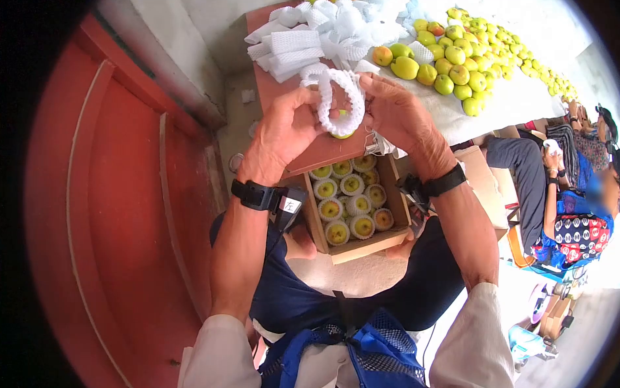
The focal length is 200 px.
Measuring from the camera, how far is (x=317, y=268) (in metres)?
0.79

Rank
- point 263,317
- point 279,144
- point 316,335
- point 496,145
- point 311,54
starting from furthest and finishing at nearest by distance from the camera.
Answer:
point 496,145
point 311,54
point 263,317
point 316,335
point 279,144

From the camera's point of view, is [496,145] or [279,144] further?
[496,145]

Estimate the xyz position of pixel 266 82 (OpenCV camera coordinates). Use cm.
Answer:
(-12.4, -29.7, 47.4)

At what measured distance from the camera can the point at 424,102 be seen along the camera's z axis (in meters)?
0.44

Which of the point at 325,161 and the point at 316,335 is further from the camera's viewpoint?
the point at 325,161

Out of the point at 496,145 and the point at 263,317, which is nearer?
the point at 263,317

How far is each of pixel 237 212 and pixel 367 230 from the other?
480 mm

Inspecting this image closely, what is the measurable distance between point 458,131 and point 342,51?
381mm

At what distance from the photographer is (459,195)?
0.751 feet

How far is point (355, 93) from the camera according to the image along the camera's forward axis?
22.3 centimetres

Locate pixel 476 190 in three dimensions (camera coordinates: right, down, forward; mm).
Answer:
(732, -25, 665)

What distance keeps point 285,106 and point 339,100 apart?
77 millimetres

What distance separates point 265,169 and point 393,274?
0.76 metres

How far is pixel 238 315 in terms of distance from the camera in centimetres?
26.9

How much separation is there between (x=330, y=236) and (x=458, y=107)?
0.58 metres

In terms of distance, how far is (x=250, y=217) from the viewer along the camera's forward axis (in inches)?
10.70

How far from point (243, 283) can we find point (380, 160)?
605 mm

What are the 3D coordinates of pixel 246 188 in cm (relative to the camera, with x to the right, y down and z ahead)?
(-8.6, -0.7, 26.1)

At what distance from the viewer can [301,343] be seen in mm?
233

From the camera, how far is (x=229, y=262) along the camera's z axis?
0.27 metres

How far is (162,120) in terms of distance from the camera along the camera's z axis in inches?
18.77

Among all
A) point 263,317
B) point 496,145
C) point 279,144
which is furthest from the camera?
point 496,145
